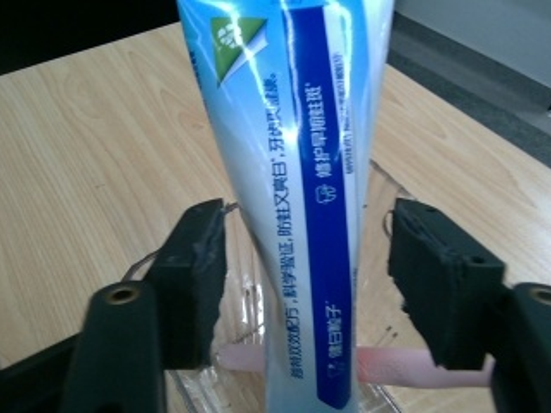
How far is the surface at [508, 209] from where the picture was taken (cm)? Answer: 26.8 cm.
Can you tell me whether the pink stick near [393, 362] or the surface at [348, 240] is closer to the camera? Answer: The surface at [348, 240].
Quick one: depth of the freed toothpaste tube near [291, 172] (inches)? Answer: 3.0 in.
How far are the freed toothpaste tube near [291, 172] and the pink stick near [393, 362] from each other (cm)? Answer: 9.1 cm.
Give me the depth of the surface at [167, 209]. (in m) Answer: 0.258 m.
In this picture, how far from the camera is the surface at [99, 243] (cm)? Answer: 24.0 cm.
